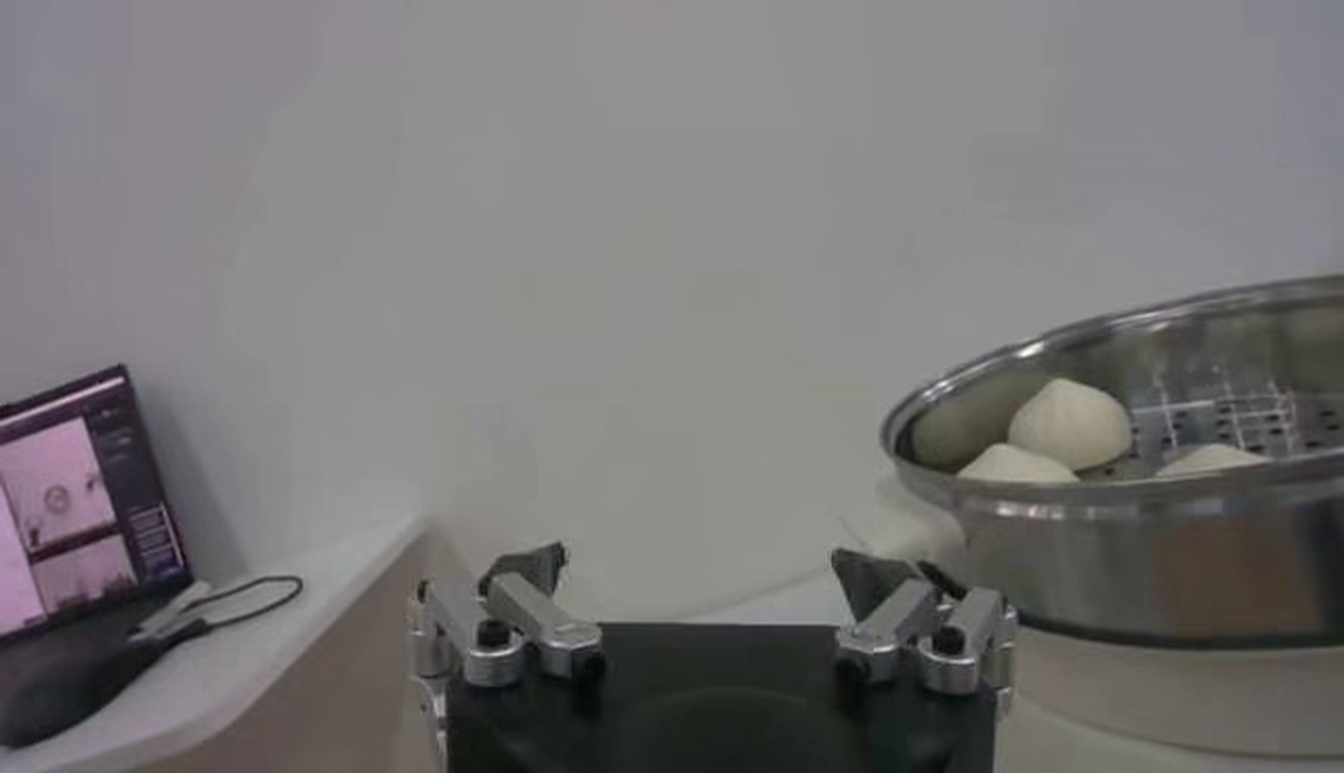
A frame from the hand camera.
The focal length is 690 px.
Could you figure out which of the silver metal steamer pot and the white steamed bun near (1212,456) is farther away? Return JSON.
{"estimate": "white steamed bun"}
